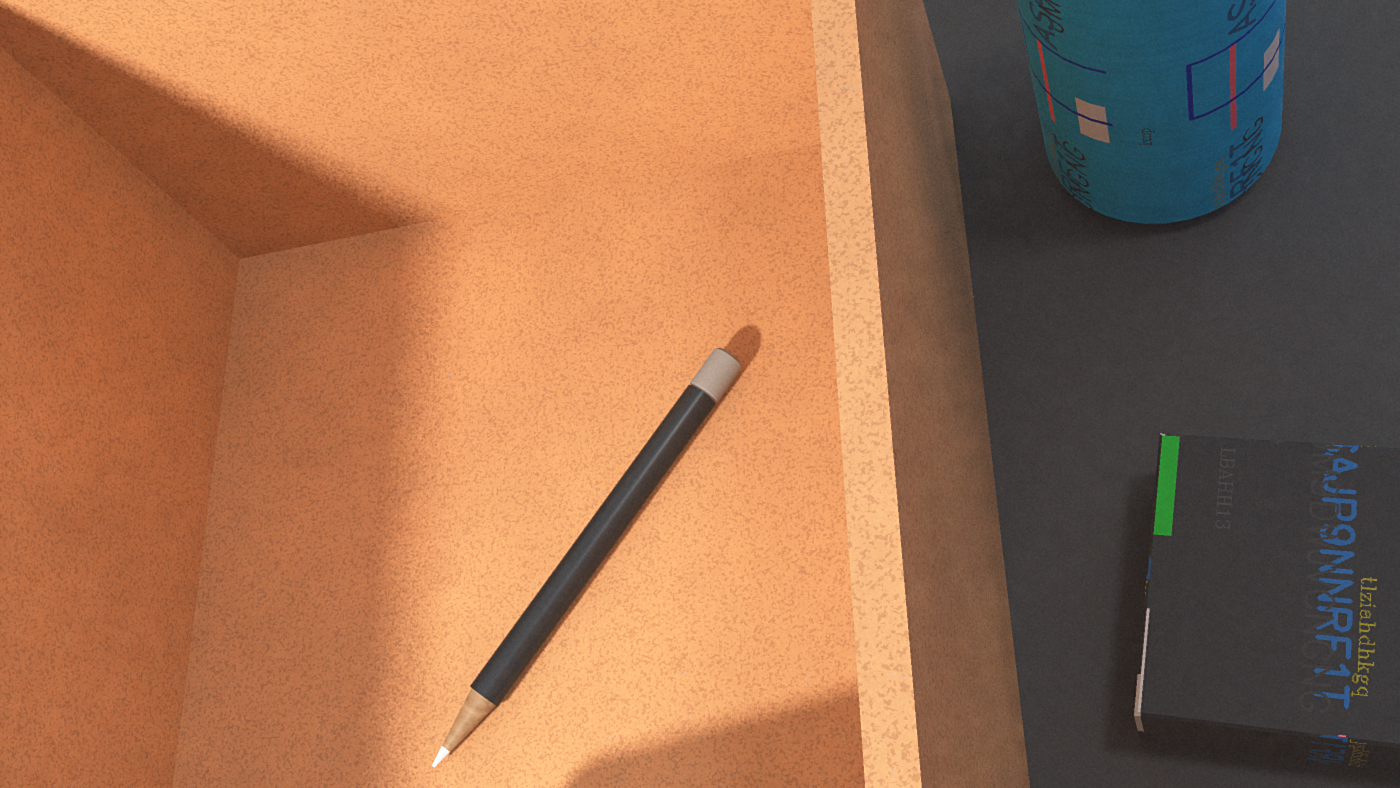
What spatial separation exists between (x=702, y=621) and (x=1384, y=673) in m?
0.17

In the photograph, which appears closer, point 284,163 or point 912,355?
point 912,355

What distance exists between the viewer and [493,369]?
49.3 centimetres

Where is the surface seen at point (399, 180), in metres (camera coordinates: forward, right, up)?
(0.505, -0.098, 0.069)

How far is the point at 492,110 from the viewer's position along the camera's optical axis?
0.47m

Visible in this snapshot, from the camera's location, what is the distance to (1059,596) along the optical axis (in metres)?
0.41

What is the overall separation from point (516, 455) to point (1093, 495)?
0.567ft

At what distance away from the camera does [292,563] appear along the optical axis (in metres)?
0.48

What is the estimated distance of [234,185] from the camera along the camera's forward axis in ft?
1.66

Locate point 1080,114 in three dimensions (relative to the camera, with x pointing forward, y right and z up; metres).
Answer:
(0.406, 0.100, 0.073)

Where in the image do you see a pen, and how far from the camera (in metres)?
(593, 545), 0.445 metres

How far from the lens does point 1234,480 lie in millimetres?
382

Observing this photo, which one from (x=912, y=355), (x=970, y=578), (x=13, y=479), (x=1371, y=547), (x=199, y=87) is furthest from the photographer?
(x=199, y=87)

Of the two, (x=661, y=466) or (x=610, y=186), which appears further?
(x=610, y=186)

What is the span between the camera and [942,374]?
0.34 m

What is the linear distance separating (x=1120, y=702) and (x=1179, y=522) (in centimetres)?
5.0

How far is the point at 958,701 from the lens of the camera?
28.6 centimetres

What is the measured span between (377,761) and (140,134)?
0.673ft
